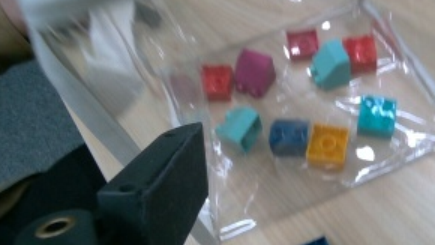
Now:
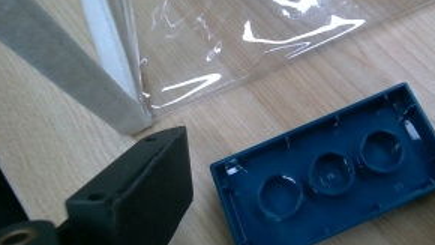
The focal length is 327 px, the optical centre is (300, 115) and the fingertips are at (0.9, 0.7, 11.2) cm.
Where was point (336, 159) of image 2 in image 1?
out of view
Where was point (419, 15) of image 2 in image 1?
[339, 197]
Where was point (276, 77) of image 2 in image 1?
[274, 225]
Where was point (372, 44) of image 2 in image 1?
[316, 210]
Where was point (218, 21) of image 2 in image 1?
[247, 194]
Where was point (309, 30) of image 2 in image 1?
[289, 202]
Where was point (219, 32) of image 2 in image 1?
[249, 200]
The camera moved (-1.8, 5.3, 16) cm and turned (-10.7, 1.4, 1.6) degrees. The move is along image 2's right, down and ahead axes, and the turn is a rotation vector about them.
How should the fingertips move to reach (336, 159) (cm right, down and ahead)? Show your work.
In image 1: out of view, so can't triangulate
Depth by eye ~ 9.7 cm
Right of the camera = (x - centre x) * depth / focal length = (336 - 300) * 9.7 / 327 = 1.1 cm
Down from the camera = (y - centre y) * depth / focal length = (159 - 115) * 9.7 / 327 = 1.3 cm
From the fingertips = (right, down, depth) - fingertips = (1.1, 1.3, 9.7) - (0.9, 0.7, 11.2) = (0.2, 0.6, -1.5) cm
Between the fingers? yes
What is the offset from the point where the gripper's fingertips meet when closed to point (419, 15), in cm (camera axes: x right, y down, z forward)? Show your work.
In image 1: (339, 197)
Lens distortion: small
Without the rotation = (339, 197) rotated by (10.7, -1.4, -1.6) degrees = (331, 133)
Parallax in y = 133 - 15 = 118 px
Pixels from centre = 133 - 115 = 18 px
Depth = (focal length * move down - pixels from centre * move ahead) / parallax = (327 * 5.3 - 18 * 16) / 118 = (1733.1 - 288) / 118 = 1445.1 / 118 = 12.2 cm
Right of the camera = (x - centre x) * depth / focal length = (419 - 300) * 12.2 / 327 = 4.4 cm
Down from the camera = (y - centre y) * depth / focal length = (15 - 115) * 12.2 / 327 = -3.7 cm
From the fingertips = (right, down, depth) - fingertips = (4.4, -3.7, 12.2) - (0.9, 0.7, 11.2) = (3.5, -4.4, 1.0) cm
Between the fingers? no
